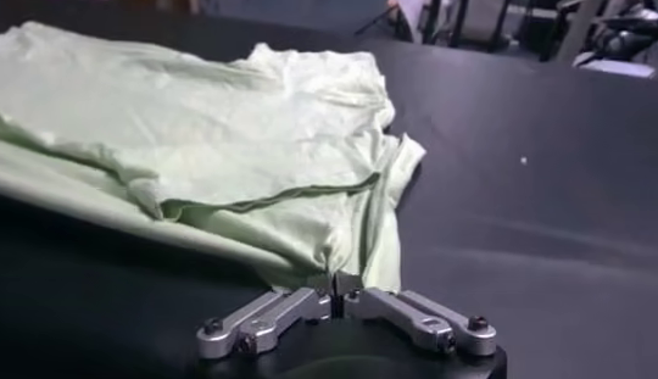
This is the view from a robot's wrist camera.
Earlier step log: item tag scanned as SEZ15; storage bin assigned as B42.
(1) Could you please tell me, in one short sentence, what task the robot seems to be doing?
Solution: The robot seems to be handling a piece of fabric, perhaps to fold or spread it.
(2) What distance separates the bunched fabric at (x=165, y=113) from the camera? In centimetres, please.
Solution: about 35.4 cm
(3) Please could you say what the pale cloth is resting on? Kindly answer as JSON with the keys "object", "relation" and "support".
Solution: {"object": "pale cloth", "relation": "on", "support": "dark surface"}
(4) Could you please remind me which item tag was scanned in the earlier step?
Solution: The item tag scanned earlier was SEZ15.
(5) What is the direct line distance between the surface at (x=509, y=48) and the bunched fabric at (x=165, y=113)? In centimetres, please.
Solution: about 364.0 cm
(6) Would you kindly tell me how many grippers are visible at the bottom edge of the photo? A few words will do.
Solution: One gripper.
